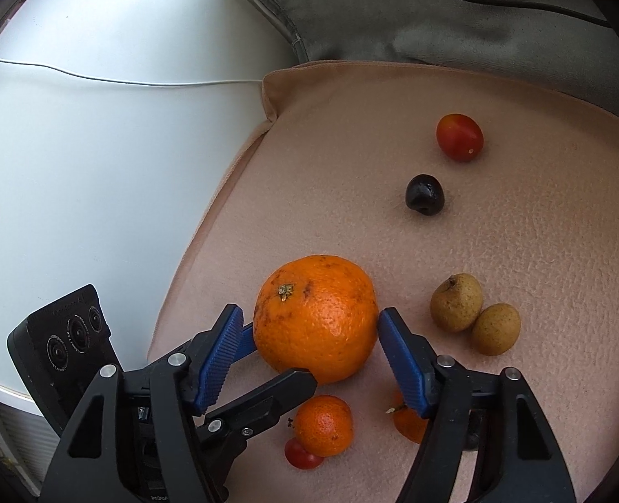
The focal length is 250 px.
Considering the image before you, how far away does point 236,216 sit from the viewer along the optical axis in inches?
9.79

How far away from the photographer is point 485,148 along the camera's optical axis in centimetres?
12.6

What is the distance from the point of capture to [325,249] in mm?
176

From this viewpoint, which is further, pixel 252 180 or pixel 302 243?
pixel 252 180

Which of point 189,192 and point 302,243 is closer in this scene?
point 302,243

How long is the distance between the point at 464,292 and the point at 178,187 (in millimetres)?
270

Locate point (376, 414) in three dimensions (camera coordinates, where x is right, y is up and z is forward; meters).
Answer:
(0.038, -0.094, 0.119)

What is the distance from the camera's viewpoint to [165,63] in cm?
16.5

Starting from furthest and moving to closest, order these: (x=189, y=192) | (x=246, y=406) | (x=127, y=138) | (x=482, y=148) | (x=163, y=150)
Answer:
(x=189, y=192)
(x=163, y=150)
(x=127, y=138)
(x=482, y=148)
(x=246, y=406)

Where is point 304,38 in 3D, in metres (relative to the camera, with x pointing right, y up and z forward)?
(-0.005, 0.232, 0.202)

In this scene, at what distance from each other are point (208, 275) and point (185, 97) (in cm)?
18.9

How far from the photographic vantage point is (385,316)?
0.108 metres

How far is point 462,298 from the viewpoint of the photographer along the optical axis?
0.099 metres

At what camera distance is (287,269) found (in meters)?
0.134

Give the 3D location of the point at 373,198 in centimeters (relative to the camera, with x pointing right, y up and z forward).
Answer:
(4.5, 3.7, 16.7)

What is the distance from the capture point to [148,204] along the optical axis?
0.222m

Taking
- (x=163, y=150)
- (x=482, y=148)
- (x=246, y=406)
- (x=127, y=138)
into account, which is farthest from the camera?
(x=163, y=150)

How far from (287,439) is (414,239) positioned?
0.525 feet

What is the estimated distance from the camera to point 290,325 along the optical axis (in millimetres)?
113

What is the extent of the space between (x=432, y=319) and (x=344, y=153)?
0.468 ft

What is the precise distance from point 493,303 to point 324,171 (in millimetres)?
158

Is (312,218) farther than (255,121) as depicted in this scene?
No

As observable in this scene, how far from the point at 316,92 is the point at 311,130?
5.2cm
